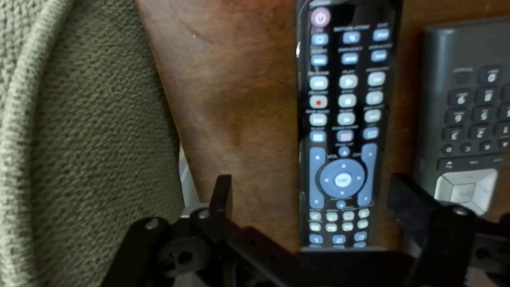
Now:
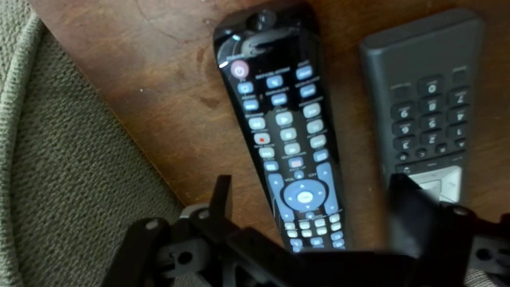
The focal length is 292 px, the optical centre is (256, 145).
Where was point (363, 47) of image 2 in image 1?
[430, 29]
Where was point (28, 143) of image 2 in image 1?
[67, 48]
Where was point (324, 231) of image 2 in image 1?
[350, 227]
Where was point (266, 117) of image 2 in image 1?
[330, 77]
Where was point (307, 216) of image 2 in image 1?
[338, 205]
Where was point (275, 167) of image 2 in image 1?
[322, 138]
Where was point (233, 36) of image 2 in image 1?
out of view
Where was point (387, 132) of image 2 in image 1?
[438, 119]
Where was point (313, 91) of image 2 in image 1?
[384, 56]
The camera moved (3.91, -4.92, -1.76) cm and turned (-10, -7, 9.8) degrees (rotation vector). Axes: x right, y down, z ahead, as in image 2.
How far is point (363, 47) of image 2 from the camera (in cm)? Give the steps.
Match in image 1: (430, 29)
Lens distortion: small
Without the rotation = (430, 29) rotated by (10, 7, -9.8) degrees = (473, -87)
Parallax in y = -87 - 47 = -134 px
Pixels from centre = -87 - 145 = -232 px
Depth = (focal length * move down - pixels from centre * move ahead) / parallax = (292 * (-4.92) - (-232) * (-1.76)) / (-134) = (-1436.64 - 408.32) / (-134) = -1844.96 / (-134) = 13.8 cm
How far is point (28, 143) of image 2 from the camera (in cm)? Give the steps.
Match in image 1: (67, 48)
Lens distortion: small
Without the rotation = (67, 48) rotated by (10, 7, -9.8) degrees = (87, 29)
Parallax in y = 29 - 143 = -114 px
Pixels from centre = 29 - 145 = -116 px
Depth = (focal length * move down - pixels from centre * move ahead) / parallax = (292 * (-4.92) - (-116) * (-1.76)) / (-114) = (-1436.64 - 204.16) / (-114) = -1640.8 / (-114) = 14.4 cm
